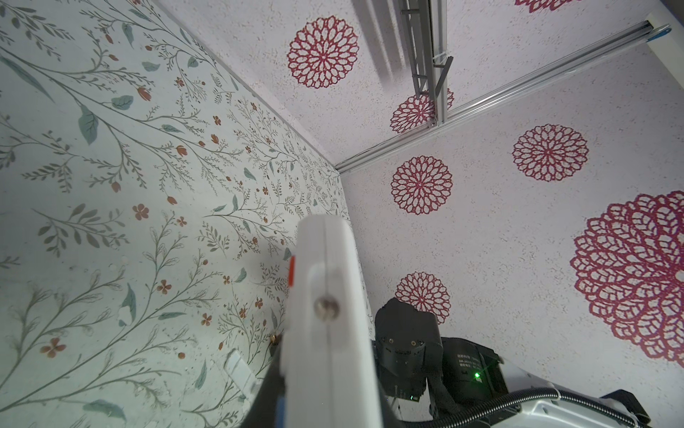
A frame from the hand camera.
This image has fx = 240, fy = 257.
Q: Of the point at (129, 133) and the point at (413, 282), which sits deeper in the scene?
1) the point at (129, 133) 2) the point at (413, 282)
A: 2) the point at (413, 282)
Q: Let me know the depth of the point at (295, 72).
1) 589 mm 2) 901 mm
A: 1) 589 mm
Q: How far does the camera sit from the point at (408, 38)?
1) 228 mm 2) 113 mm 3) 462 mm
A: 3) 462 mm
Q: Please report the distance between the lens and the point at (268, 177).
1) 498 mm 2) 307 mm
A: 1) 498 mm
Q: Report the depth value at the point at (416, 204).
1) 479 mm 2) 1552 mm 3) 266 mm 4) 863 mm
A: 4) 863 mm
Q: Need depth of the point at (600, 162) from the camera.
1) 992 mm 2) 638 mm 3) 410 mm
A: 2) 638 mm
